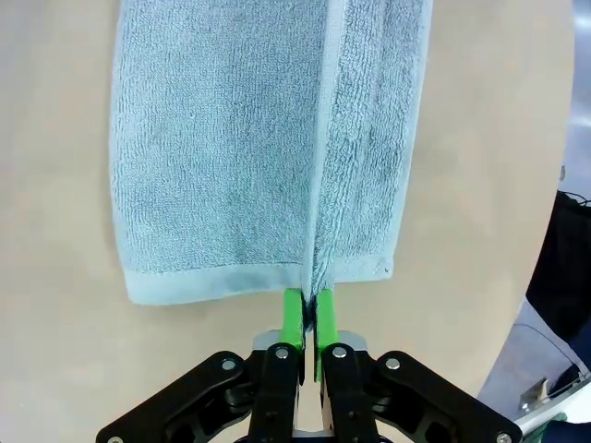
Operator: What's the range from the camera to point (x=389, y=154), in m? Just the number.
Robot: 0.176
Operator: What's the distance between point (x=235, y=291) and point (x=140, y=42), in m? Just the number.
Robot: 0.144
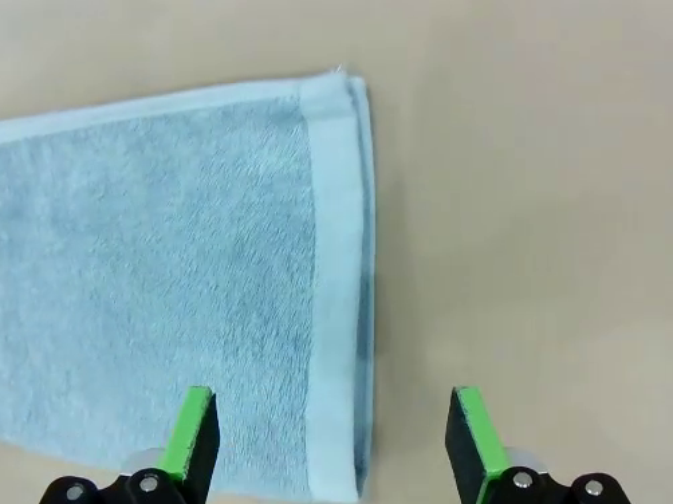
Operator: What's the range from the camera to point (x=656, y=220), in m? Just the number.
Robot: 0.169
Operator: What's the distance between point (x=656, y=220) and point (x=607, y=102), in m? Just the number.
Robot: 0.052
